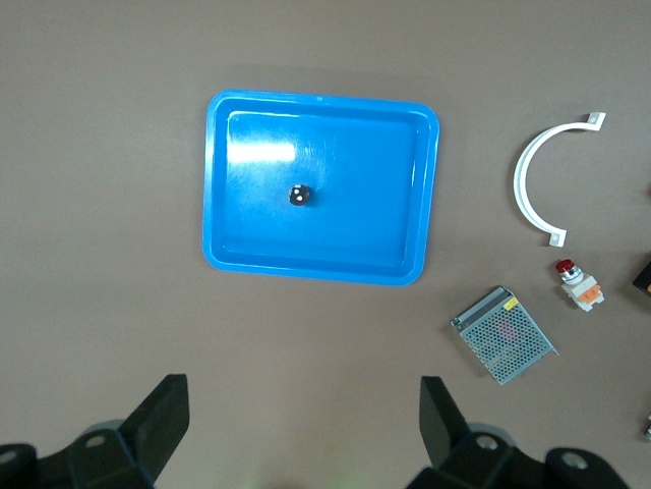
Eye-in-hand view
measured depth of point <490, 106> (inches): 22.7
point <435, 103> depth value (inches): 22.8
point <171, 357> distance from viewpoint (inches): 25.6
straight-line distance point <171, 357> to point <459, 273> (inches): 19.2
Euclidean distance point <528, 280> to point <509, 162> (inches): 7.3
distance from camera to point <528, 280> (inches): 24.3
